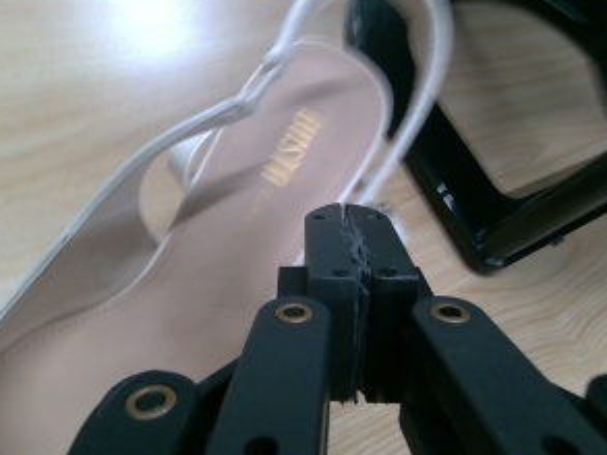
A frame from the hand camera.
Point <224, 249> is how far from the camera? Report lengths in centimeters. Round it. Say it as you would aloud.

Seventeen centimetres

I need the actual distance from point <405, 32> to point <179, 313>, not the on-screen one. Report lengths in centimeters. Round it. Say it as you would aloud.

Twenty-two centimetres

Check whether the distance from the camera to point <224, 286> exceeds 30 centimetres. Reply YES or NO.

NO

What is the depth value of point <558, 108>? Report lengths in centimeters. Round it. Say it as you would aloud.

Thirty-two centimetres

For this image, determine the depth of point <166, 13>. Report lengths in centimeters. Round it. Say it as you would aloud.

Twenty-four centimetres

